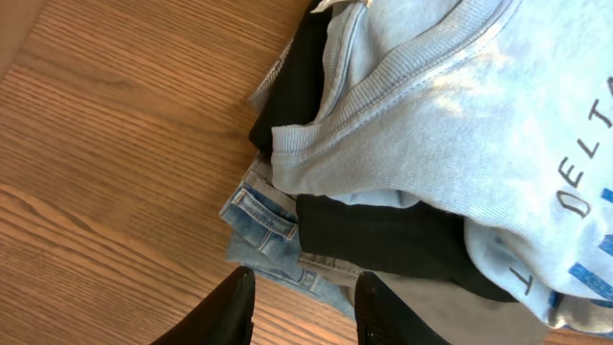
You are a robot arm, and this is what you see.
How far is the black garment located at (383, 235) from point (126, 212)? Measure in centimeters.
22.3 cm.

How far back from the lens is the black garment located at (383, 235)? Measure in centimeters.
17.0 cm.

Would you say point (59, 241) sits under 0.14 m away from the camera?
No.

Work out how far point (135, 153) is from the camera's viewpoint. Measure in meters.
0.275 m.

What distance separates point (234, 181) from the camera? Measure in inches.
10.8 in.

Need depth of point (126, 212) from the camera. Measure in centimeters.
27.1 cm.

